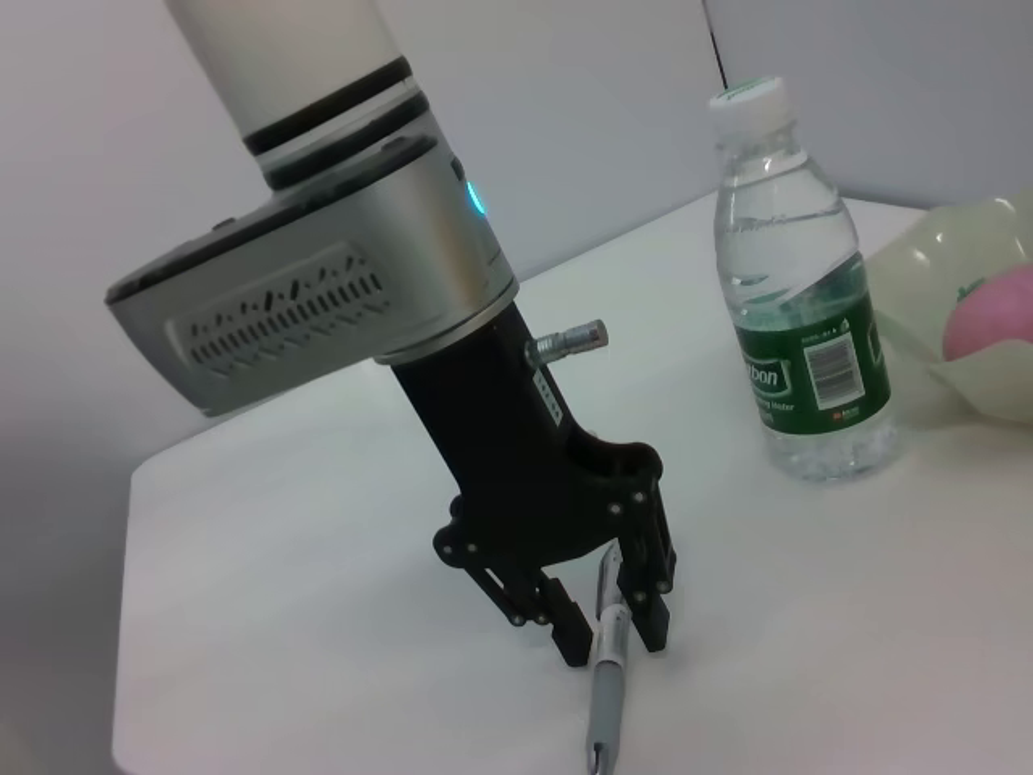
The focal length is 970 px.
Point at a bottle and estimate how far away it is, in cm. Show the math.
Position in the image: (799, 309)
Opposite edges: (739, 87), (850, 477)
Size in pixels = sqrt((850 - 739)**2 + (477 - 87)**2) = 405 px
Actual size ~ 17.9 cm
Depth = focal length * actual size / size in pixels = 970 * 17.9 / 405 = 42.9 cm
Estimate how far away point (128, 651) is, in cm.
54.4
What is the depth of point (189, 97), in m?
0.758
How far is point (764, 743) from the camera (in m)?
0.333
